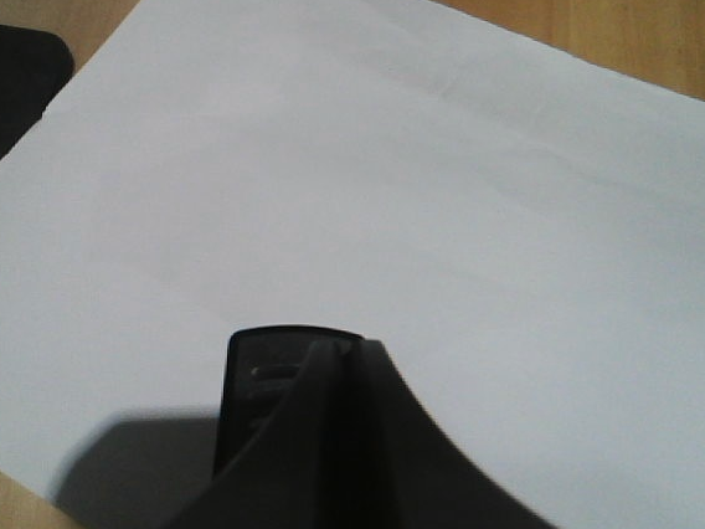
> Identify the one closer to the camera: the surface at 453,455 or the surface at 489,350.
surface at 453,455
> Give me the depth of the surface at 581,15. [cm] Digits only.
25.3
> How much depth separates the surface at 70,441 from the surface at 572,50, in cm? Digits only.
5.1
> Camera distance of the surface at 55,298, in cm? Digits only.
21.3
> So how far away from us is the surface at 660,456 in this picture, in cm? Digits only.
18.8
